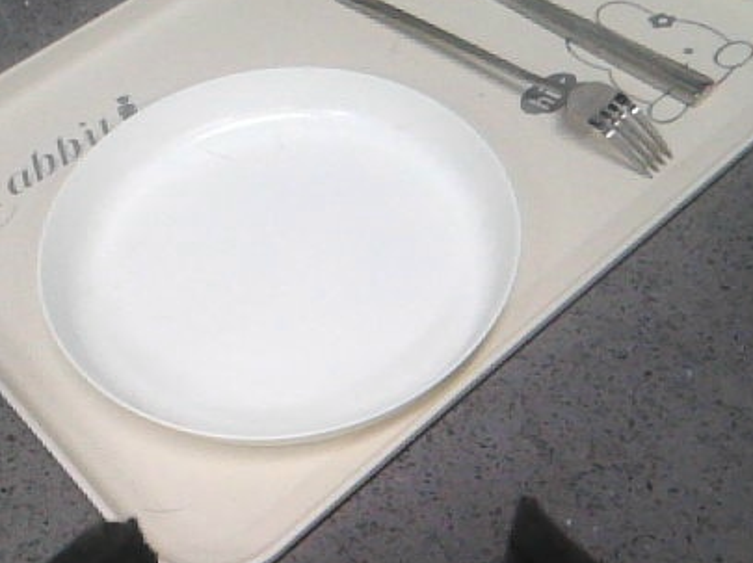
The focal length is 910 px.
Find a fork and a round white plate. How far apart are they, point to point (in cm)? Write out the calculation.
Fork: at (599, 112), depth ≈ 37.9 cm
Round white plate: at (281, 251), depth ≈ 36.5 cm
Difference across the image ≈ 14.4 cm
Depth difference = 37.9 − 36.5 = 1.4 cm
Distance = √(difference across the image² + depth difference²) = √(14.4² + 1.4²) = 14.5 cm
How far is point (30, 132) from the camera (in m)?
0.418
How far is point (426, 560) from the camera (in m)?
0.296
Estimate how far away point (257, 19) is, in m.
0.451
